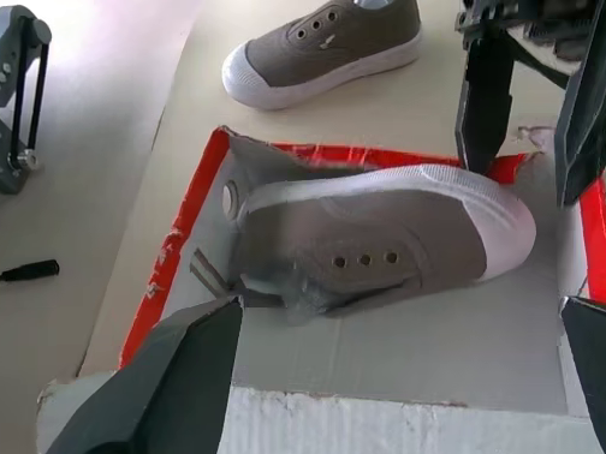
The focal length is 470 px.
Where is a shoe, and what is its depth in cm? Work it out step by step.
Location: (379, 237)
Endpoints: (237, 256), (532, 219)
Size in pixels = sqrt((532 - 237)**2 + (256 - 219)**2) = 297 px
Actual size ~ 16.1 cm
Distance from the camera = focal length * actual size / size in pixels = 470 * 16.1 / 297 = 25.5 cm
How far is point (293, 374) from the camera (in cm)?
26.6
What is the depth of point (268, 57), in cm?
36.0
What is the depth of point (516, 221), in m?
0.24
